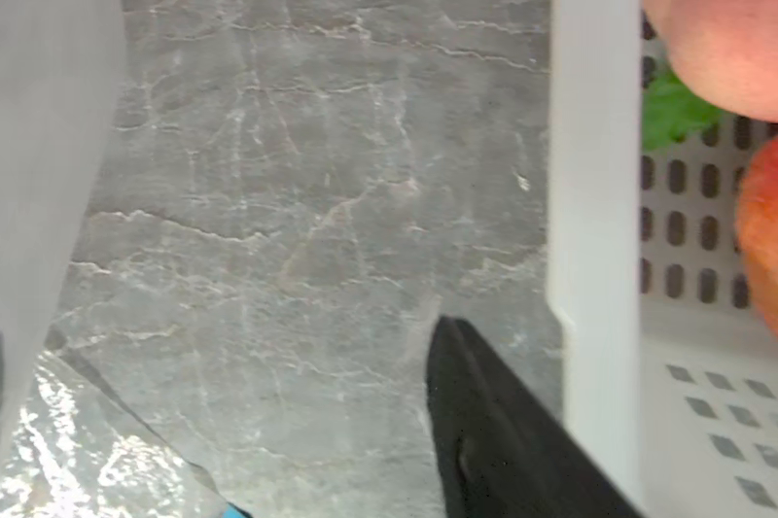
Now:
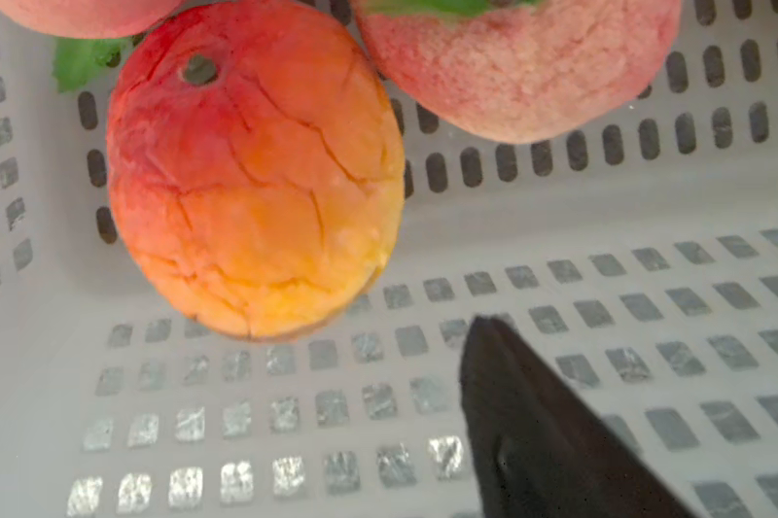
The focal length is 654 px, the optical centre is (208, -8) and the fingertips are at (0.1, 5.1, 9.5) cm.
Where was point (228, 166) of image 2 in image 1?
out of view
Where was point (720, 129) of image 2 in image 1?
out of view
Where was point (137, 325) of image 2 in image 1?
[693, 371]
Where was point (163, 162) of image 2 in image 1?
out of view
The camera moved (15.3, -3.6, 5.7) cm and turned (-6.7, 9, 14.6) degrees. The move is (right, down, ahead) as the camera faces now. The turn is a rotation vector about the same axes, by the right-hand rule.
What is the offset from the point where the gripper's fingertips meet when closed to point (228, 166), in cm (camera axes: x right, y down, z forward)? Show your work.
In image 1: out of view, so can't triangulate
Depth by eye ≈ 11.8 cm
Right of the camera ≈ 0.4 cm
Down from the camera ≈ 2.9 cm
From the fingertips = (right, down, depth) − fingertips = (0.4, 2.9, 11.8) − (0.1, 5.1, 9.5) = (0.3, -2.2, 2.3) cm
Between the fingers? no
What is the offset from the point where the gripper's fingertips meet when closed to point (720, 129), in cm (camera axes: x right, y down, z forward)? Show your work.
In image 1: out of view, so can't triangulate
Depth by eye ≈ 17.8 cm
Right of the camera ≈ 13.9 cm
Down from the camera ≈ 3.5 cm
From the fingertips = (right, down, depth) − fingertips = (13.9, 3.5, 17.8) − (0.1, 5.1, 9.5) = (13.8, -1.6, 8.3) cm
Between the fingers? no
